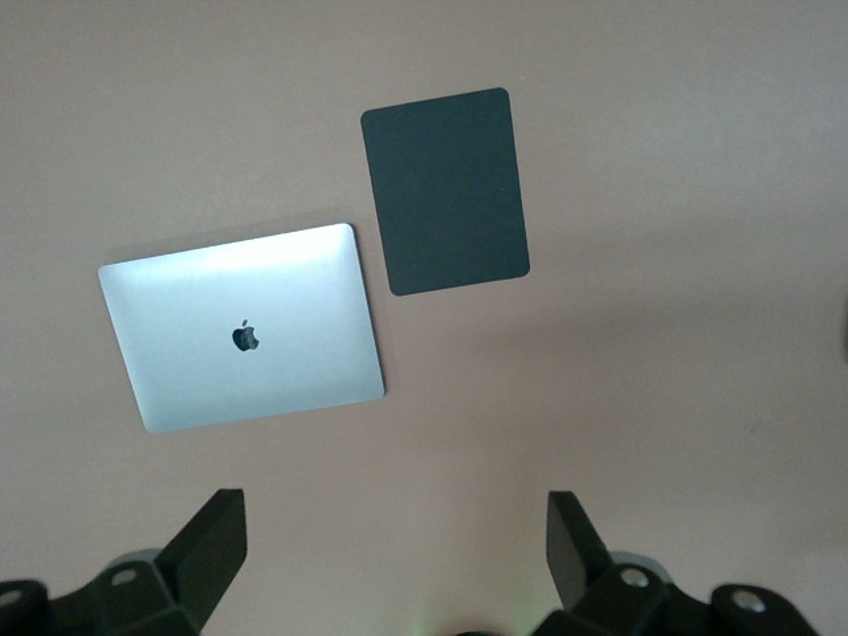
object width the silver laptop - 21 cm
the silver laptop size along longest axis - 31 cm
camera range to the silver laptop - 61 cm
